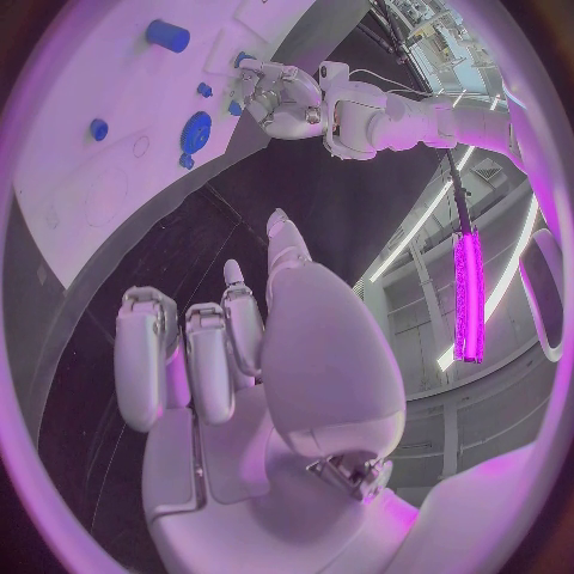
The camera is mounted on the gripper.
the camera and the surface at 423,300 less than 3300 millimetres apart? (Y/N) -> Y
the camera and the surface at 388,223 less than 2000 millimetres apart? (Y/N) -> Y
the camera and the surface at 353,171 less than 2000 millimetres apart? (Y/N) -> Y
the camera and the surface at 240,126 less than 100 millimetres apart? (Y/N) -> N
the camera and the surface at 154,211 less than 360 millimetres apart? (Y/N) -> Y
